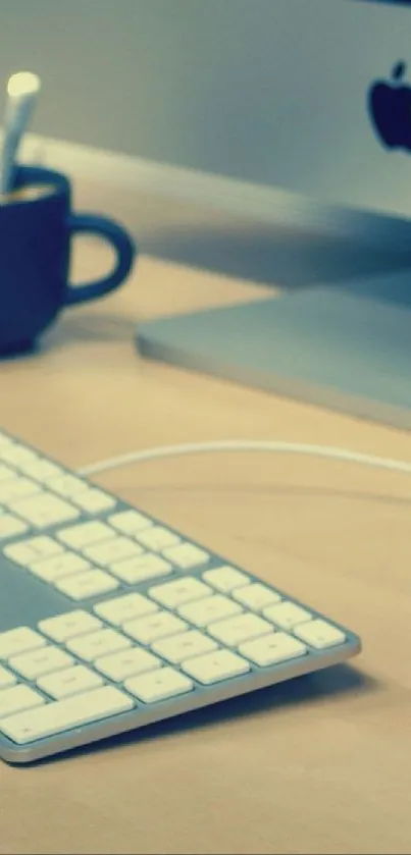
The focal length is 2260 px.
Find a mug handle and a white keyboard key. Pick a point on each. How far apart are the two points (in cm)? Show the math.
Mug handle: pixel (119, 249), depth ~ 108.0 cm
White keyboard key: pixel (272, 649), depth ~ 68.7 cm
Gap in the image plane ~ 16.5 cm
Depth gap = 108.0 - 68.7 = 39.3 cm
Distance = sqrt(gap in the image plane**2 + depth gap**2) = sqrt(16.5**2 + 39.3**2) = 42.6 cm
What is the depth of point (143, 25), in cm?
110.7
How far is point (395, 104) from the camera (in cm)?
96.4
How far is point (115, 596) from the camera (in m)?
0.721
